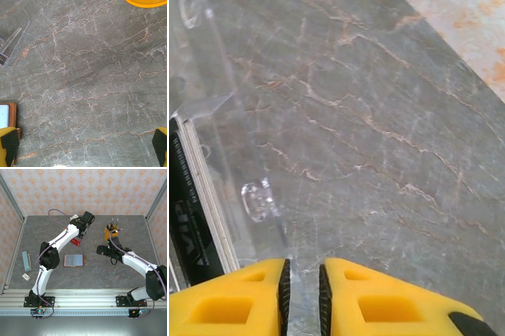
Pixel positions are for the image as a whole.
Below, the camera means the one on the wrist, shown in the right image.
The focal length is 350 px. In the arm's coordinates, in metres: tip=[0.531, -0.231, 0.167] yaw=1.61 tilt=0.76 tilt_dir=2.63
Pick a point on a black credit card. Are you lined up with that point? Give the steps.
Black credit card: pixel (185, 207)
Where the gripper would land if it went straight down: (206, 236)
Error right in the picture ≈ -0.023 m
Error up in the picture ≈ 0.018 m
Picture right, in the arm's axes = (cos(yaw), sin(yaw)) = (cos(1.61), sin(1.61)) = (-0.039, 0.999)
Picture up, in the arm's axes = (-sin(yaw), cos(yaw)) = (-0.999, -0.039)
Move = error right · picture right + error up · picture up = -0.023 · (-0.039, 0.999) + 0.018 · (-0.999, -0.039) = (-0.017, -0.024) m
New position = tip + move = (0.531, -0.231) + (-0.017, -0.024) = (0.514, -0.255) m
Length of the move = √((-0.017)² + (-0.024)²) = 0.029 m
Lined up (within 0.02 m)? 0.029 ≥ 0.02, so no
